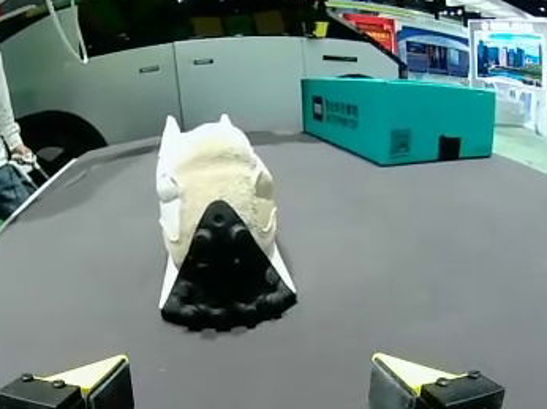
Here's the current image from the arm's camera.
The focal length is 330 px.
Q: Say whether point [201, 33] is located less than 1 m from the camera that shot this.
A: no
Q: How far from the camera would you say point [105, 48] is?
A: about 219.7 cm
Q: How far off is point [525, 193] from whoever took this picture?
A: about 40.2 cm
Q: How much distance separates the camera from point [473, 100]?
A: about 53.1 cm
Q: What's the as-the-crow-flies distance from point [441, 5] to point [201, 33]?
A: about 581.8 cm
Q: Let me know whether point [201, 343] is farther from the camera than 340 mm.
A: no
